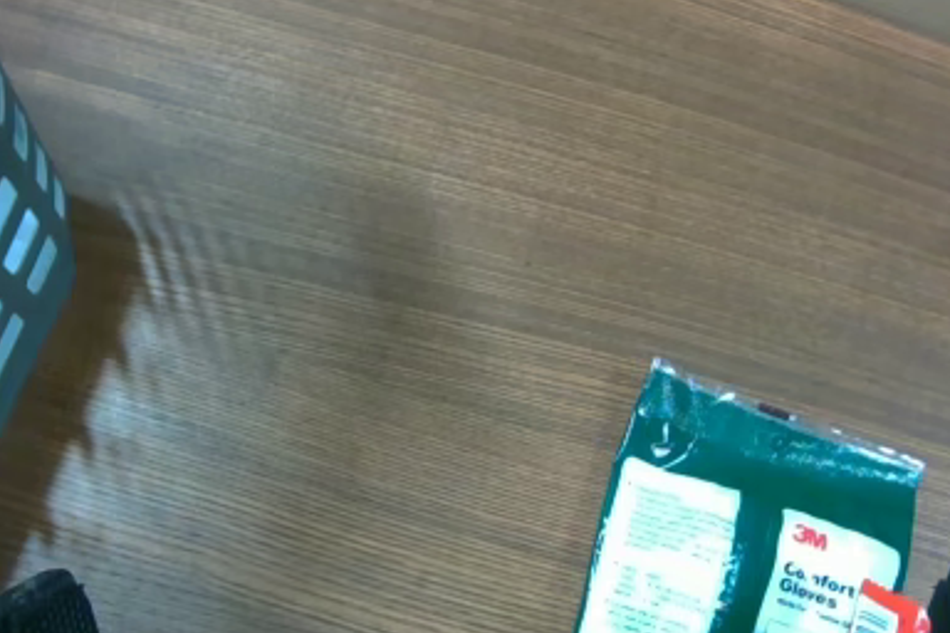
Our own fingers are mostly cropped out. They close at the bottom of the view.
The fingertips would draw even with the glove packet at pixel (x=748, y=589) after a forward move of 178 mm.
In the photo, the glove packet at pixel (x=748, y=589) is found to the right of the gripper.
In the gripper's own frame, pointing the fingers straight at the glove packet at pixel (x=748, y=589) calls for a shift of 96 mm to the right and 169 mm down.
